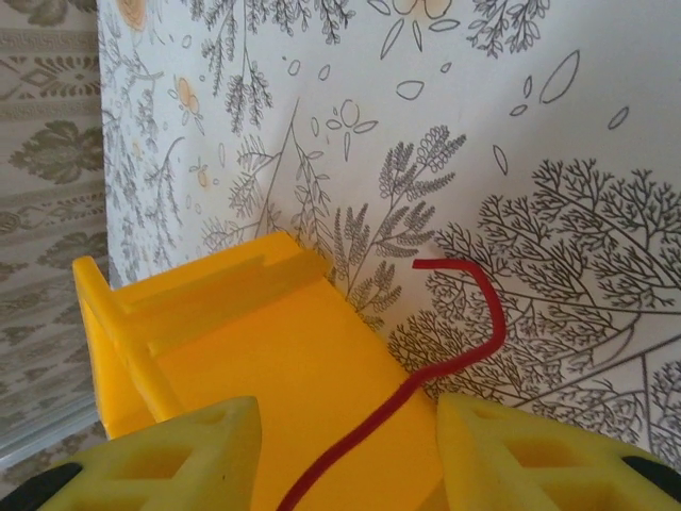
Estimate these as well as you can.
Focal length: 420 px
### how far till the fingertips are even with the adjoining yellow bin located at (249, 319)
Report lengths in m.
0.044 meters

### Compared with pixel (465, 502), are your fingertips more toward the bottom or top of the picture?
top

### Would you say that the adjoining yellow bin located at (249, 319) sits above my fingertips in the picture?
yes

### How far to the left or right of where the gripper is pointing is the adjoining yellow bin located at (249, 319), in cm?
left 3.1 centimeters

